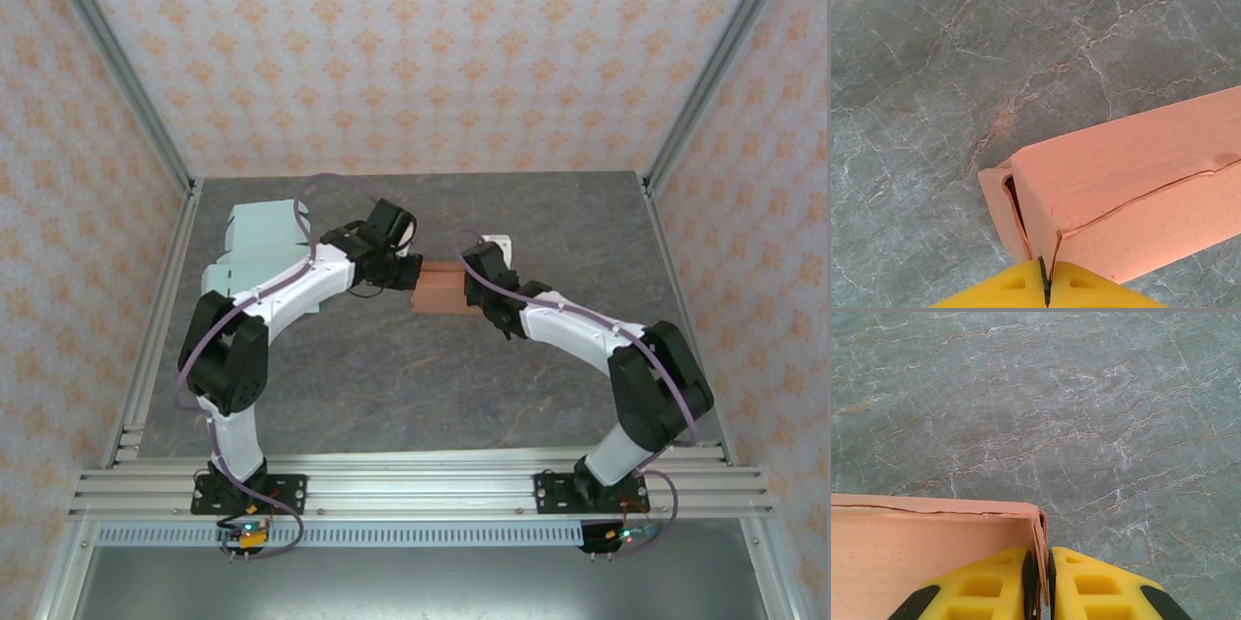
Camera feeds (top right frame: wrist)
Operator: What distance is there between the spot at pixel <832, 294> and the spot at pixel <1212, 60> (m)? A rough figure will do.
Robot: 0.25 m
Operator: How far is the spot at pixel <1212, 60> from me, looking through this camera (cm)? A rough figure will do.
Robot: 24 cm
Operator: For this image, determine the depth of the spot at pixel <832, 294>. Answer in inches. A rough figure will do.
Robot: 7 in
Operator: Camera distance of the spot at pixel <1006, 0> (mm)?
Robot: 209 mm
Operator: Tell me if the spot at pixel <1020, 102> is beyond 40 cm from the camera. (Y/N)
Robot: N
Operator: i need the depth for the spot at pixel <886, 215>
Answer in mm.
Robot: 194 mm
